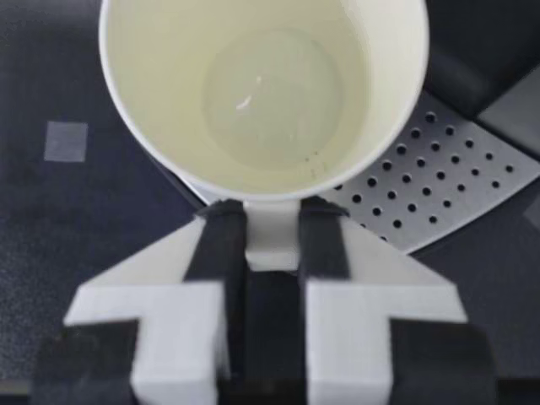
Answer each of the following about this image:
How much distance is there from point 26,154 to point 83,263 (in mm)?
58

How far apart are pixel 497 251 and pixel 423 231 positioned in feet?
0.173

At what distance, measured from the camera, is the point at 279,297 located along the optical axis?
0.784 feet

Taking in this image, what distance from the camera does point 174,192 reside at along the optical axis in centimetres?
24.5

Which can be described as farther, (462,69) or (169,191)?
(169,191)

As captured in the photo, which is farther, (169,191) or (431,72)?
(169,191)

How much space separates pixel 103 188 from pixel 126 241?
2.7 cm

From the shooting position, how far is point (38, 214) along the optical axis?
0.804 ft

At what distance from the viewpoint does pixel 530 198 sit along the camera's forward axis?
242 millimetres

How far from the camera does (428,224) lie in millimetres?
210

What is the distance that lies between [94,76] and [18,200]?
0.067 metres

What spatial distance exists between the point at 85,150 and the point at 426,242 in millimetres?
156

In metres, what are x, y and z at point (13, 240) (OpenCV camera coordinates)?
(-0.116, 0.014, 0.244)

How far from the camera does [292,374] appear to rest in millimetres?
235

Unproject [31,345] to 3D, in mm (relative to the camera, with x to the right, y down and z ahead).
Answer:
(-105, 60, 238)

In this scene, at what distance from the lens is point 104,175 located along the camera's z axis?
0.247 meters

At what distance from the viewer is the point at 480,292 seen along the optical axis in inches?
9.36

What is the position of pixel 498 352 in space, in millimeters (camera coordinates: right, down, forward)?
(101, 62, 235)

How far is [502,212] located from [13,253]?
22.1 centimetres

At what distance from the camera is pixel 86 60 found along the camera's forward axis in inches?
9.95
